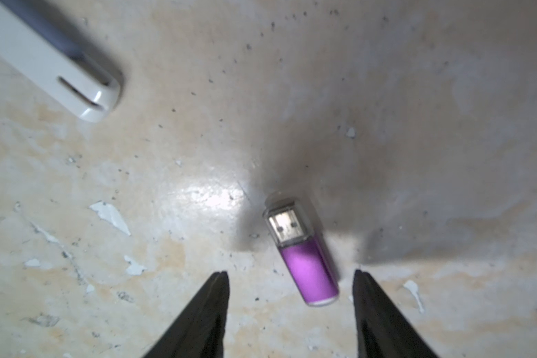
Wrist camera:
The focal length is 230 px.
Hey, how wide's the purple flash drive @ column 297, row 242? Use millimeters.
16 millimeters
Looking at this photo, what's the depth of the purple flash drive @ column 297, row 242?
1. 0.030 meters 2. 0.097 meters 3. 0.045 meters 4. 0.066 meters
2. 0.097 meters
